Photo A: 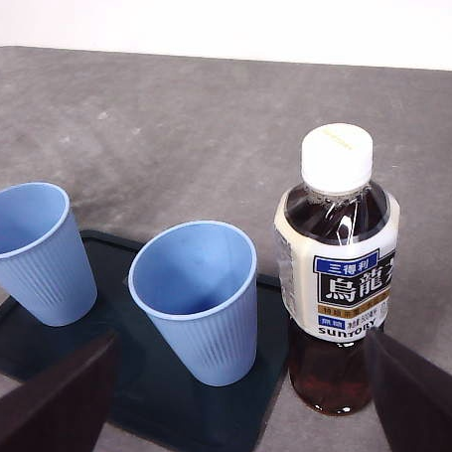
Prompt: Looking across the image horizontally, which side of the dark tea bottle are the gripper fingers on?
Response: Left.

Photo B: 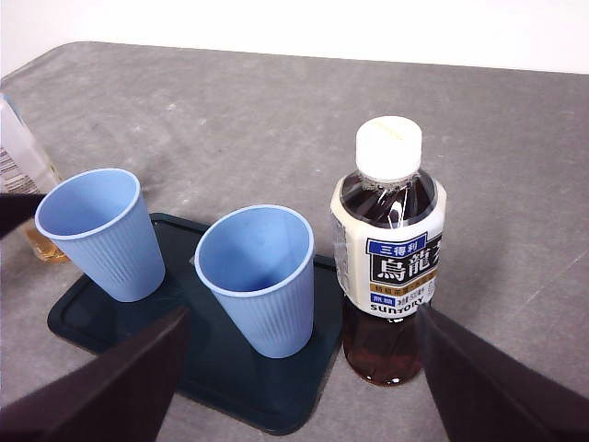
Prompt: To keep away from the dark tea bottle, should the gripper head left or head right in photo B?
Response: Left.

